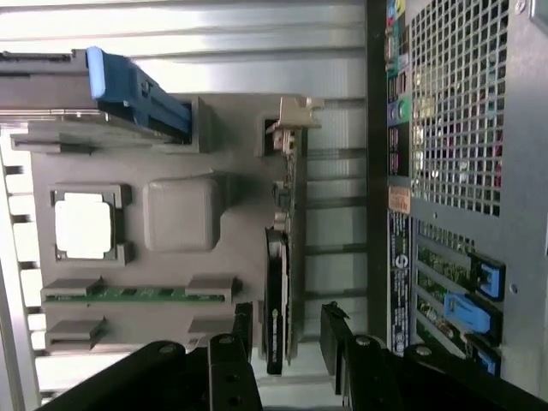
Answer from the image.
Question: Nearer to camera: the thin black gpu card near (288, 215), or point (86, 78)?
Answer: Point (86, 78).

Question: Is the gap between the camera and point (104, 226) smaller than 0.1 metres? Reply YES or NO.
Answer: NO.

Question: Work out how far point (416, 271) is from the camera's viewpoint.
Answer: 0.265 metres.

Question: Less than 0.21 metres between the lens and point (350, 13)? Reply YES or NO.
Answer: NO.

Question: Need the closer of point (320, 247) and point (136, 107) to the camera.
Answer: Point (136, 107).

